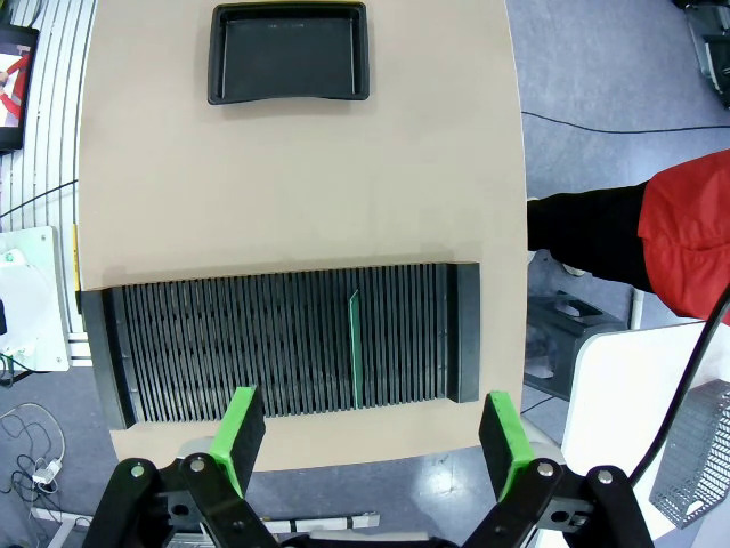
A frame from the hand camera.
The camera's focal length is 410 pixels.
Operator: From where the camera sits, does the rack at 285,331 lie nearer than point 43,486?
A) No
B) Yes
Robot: B
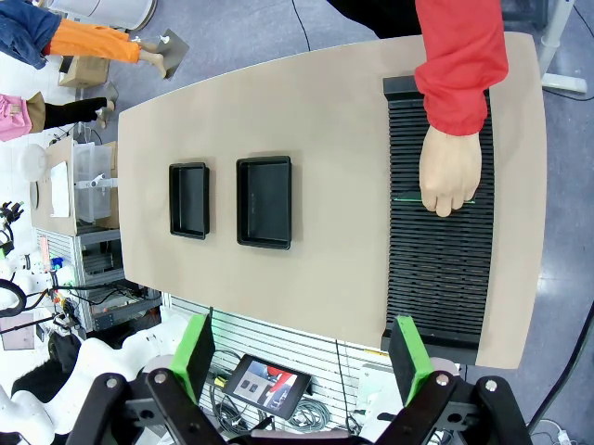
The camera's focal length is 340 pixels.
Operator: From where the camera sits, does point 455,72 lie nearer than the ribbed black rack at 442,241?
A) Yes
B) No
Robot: A
